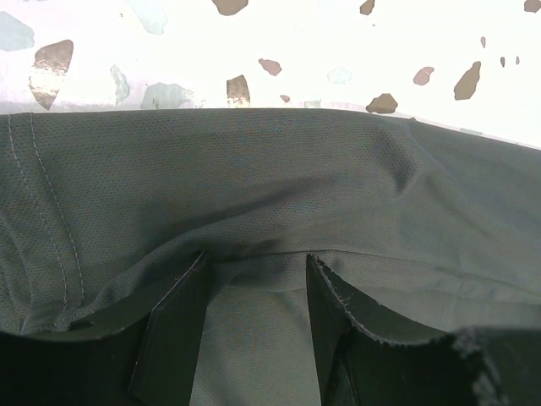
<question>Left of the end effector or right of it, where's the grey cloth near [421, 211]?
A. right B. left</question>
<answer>A.</answer>
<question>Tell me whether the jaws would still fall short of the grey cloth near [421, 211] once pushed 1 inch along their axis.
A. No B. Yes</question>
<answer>B.</answer>
